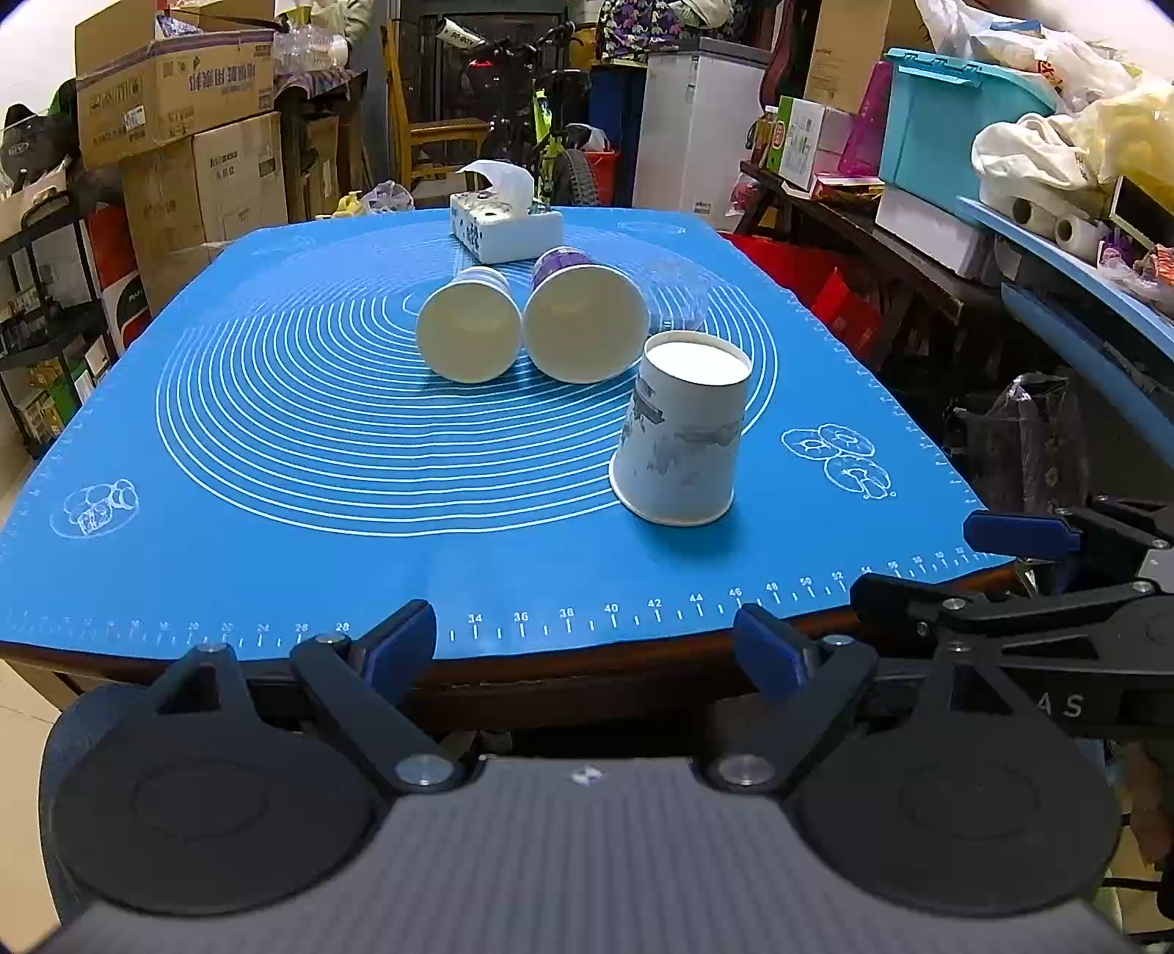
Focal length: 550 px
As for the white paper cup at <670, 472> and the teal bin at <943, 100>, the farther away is the teal bin.
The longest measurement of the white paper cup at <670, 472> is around ninety-six millimetres.
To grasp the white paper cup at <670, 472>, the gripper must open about fifty-five millimetres.
